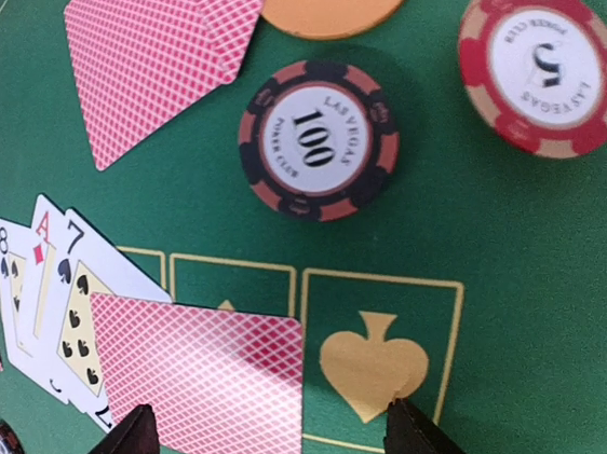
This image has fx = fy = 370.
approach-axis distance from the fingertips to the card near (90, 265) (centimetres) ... 5.5
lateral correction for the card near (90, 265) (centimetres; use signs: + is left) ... 7.2
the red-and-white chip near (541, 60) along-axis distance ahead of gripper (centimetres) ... 0.6
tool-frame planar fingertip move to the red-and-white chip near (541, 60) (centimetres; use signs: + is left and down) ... [-5.5, -9.5]
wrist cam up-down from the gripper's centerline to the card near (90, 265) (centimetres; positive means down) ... -1.8
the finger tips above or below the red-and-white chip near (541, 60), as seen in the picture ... below
